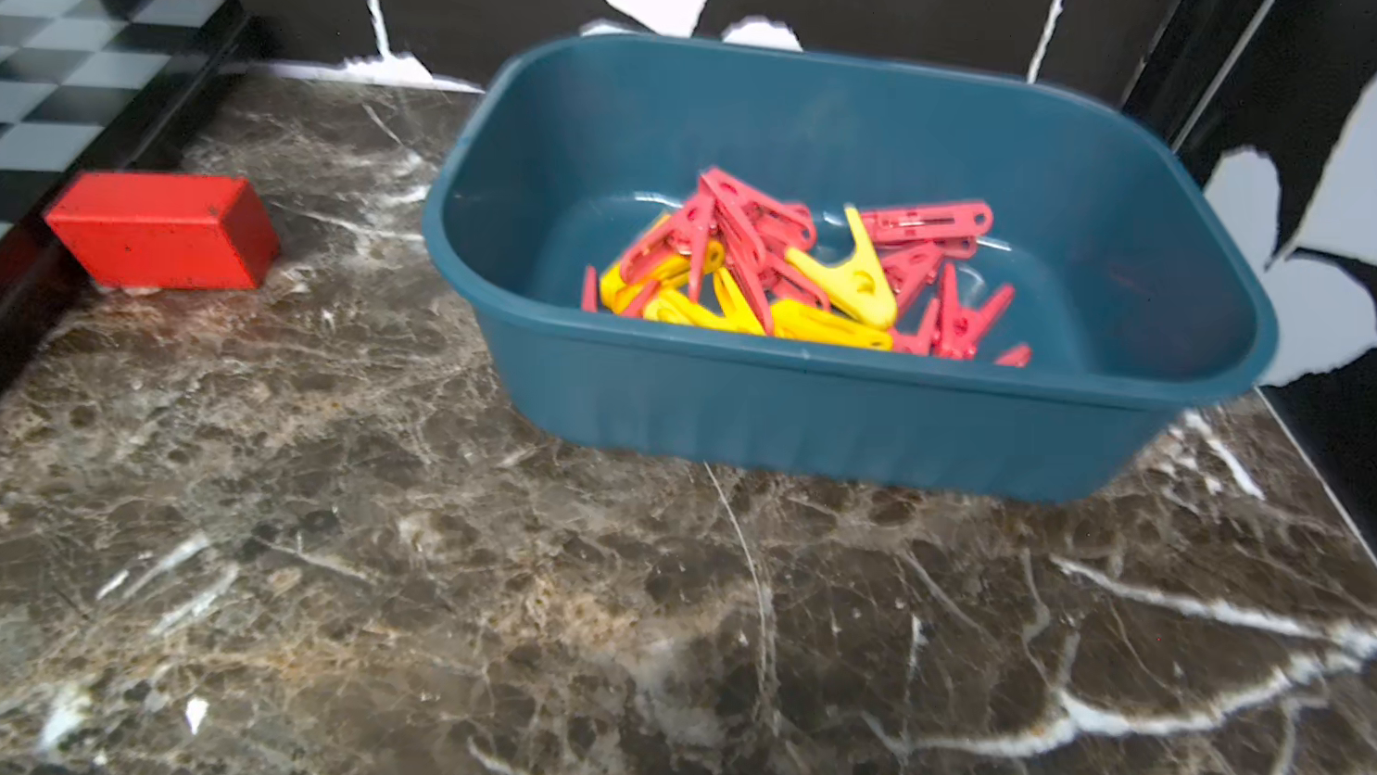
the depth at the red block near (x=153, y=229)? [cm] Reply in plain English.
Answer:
From the lens, the red block near (x=153, y=229) is about 22.4 cm away.
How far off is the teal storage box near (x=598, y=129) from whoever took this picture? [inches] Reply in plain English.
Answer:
The teal storage box near (x=598, y=129) lies at roughly 10.5 in from the camera.
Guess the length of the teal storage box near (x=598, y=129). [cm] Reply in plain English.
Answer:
The real-world length of the teal storage box near (x=598, y=129) comes to approximately 24.2 cm.
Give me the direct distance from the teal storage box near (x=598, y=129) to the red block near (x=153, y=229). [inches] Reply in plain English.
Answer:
Measured in 3D, the distance from the teal storage box near (x=598, y=129) to the red block near (x=153, y=229) is 6.6 in.
